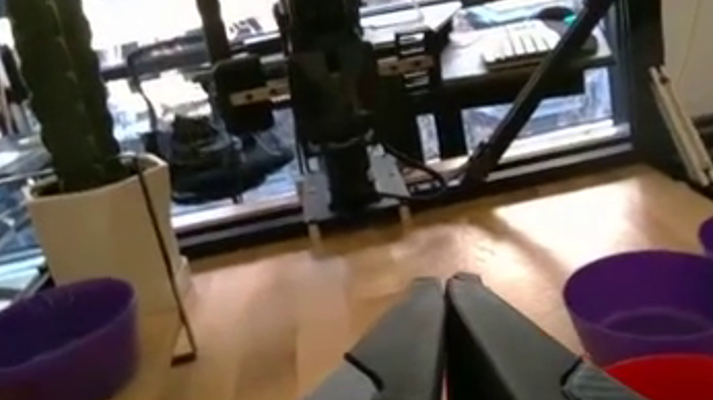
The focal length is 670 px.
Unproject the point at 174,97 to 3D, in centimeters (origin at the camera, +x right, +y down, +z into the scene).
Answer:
(-87.6, -49.4, 323.7)

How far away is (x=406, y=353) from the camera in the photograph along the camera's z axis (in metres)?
0.07

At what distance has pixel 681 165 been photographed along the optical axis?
2.449 ft

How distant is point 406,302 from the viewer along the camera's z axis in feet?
0.30

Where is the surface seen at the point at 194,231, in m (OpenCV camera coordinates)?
(-0.198, 0.039, 0.828)

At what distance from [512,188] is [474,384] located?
29.60 inches

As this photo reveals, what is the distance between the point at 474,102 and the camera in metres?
1.19

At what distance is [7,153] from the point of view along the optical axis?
7.097ft

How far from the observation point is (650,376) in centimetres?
38.1

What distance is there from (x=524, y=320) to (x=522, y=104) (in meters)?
0.73

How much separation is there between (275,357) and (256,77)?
0.24 metres

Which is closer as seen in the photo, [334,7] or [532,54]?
[334,7]

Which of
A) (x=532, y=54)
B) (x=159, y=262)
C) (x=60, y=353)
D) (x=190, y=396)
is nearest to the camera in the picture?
(x=60, y=353)

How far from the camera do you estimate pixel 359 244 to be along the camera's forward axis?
2.454 ft

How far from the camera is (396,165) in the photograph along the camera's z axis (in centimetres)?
86.1

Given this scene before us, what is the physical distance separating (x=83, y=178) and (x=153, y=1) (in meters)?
2.74

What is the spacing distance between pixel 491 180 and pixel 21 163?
1667mm

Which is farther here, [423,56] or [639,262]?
[423,56]

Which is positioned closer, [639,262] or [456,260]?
[639,262]

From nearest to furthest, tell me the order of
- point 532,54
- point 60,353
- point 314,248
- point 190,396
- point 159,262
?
point 60,353, point 190,396, point 159,262, point 314,248, point 532,54

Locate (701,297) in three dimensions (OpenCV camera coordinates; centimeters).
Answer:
(25.4, 7.2, 48.1)

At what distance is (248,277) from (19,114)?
2426 mm

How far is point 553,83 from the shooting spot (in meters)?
0.78
